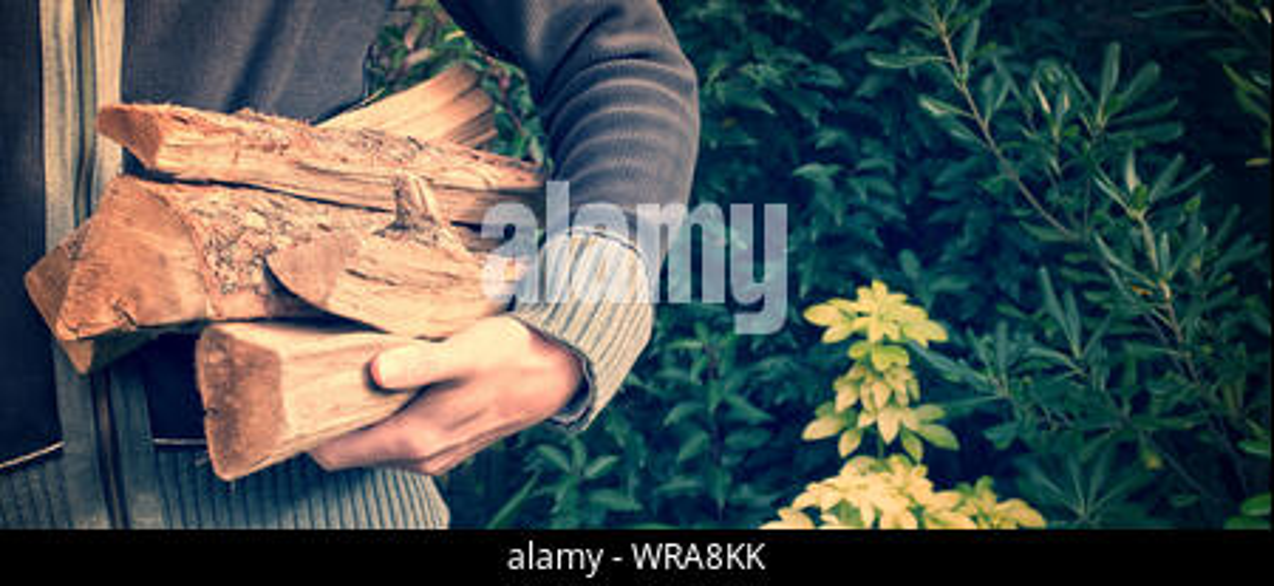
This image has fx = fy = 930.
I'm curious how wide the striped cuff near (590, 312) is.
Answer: 10 cm.
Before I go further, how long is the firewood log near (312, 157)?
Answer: 23 cm.
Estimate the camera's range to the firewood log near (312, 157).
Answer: 47 cm.
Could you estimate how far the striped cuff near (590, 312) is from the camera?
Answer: 49 cm.
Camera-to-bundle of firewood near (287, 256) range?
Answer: 44 cm.
